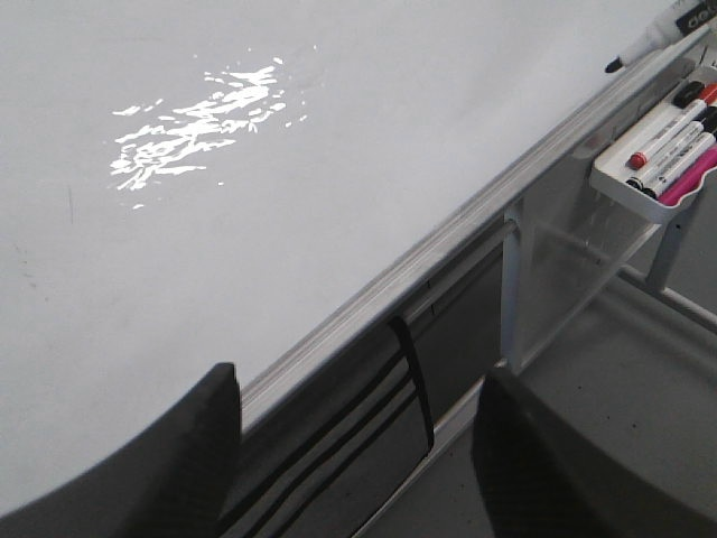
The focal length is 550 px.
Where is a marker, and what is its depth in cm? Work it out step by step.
Pixel: (668, 21)
Endpoints: (652, 22), (667, 45)
Size in the image = √((667 - 652)² + (45 - 22)²) = 27 px
Real size ≈ 1.2 cm
Depth = focal length · real size / size in the image = 550 · 1.2 / 27 = 24.4 cm
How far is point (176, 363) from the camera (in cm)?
27.5
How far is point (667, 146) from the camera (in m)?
0.536
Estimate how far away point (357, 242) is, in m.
0.314
